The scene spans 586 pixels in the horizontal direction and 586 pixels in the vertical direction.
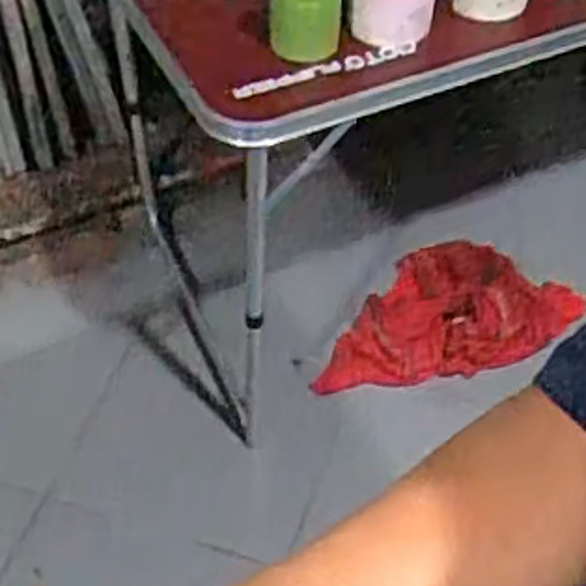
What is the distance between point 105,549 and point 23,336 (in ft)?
1.291

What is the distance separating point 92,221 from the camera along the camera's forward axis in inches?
78.97

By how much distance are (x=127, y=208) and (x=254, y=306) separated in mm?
456

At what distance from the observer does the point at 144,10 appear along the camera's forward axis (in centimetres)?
139.4

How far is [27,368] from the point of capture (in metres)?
1.704

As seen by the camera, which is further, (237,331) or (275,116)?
(237,331)

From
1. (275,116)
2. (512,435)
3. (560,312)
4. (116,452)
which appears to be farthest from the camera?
(560,312)

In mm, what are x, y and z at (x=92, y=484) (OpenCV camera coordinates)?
(-303, 289, 1638)

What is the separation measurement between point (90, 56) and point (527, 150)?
802mm

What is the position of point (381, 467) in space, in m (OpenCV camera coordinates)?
(0.147, 0.289, 1.779)

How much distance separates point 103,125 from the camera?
1.899m

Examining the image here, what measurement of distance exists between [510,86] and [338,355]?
53.6cm

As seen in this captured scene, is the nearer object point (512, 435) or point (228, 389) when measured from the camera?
point (512, 435)

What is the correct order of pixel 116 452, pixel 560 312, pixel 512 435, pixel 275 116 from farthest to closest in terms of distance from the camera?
1. pixel 560 312
2. pixel 116 452
3. pixel 275 116
4. pixel 512 435

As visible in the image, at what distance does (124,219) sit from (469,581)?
5.414ft

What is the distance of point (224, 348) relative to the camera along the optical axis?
181.6 cm

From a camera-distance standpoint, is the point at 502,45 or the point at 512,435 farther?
the point at 502,45

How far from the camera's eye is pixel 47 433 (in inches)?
64.98

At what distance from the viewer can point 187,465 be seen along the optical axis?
168.8 centimetres

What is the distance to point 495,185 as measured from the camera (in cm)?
200.6

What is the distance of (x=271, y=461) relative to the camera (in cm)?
173.6

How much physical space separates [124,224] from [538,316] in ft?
2.550

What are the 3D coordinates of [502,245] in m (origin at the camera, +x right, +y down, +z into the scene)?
(0.389, -0.088, 1.986)
